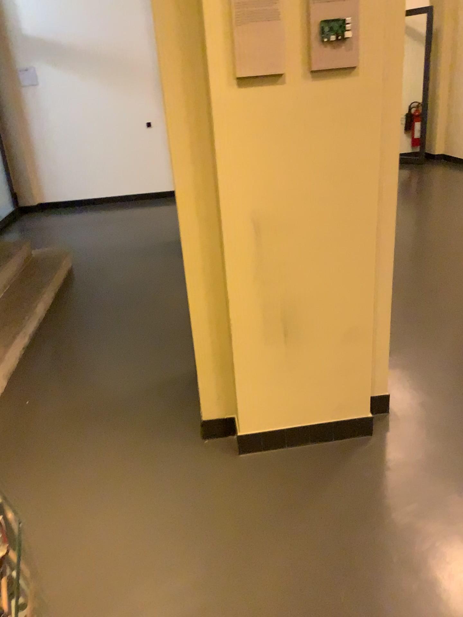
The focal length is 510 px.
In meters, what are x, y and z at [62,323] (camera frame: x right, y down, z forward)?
(-1.13, 0.14, 3.46)

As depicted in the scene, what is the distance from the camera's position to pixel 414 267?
13.1ft

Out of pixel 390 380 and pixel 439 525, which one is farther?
pixel 390 380

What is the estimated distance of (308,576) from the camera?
1556 mm

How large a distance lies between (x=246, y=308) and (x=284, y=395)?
41 cm

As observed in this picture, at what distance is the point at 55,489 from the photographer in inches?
78.2

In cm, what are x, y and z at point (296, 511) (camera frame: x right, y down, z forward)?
(23, 73, 179)

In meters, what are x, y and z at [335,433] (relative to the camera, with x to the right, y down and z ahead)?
(0.44, 0.55, 2.14)

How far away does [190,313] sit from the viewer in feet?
6.61

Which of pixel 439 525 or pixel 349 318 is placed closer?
pixel 439 525

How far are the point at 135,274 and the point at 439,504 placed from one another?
3033 mm

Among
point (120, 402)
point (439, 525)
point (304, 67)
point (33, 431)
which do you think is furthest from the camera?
point (120, 402)

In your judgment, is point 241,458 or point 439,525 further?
point 241,458

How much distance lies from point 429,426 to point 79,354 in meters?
1.95

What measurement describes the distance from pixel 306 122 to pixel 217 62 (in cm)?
33

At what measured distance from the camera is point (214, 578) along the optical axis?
1572 millimetres

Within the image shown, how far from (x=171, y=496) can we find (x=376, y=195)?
133cm

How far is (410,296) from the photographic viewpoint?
3.54 meters

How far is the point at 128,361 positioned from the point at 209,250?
4.19ft

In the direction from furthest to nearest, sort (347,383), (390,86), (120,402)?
1. (120,402)
2. (347,383)
3. (390,86)

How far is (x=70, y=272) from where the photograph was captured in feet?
14.2

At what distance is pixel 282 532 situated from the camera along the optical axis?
1711 mm

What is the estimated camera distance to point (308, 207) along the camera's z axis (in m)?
1.75
